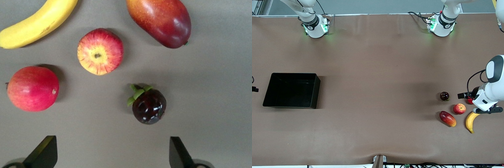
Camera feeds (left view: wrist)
The straight-line distance between the gripper tips and the plain red fruit seen at [32, 88] is 188 mm.
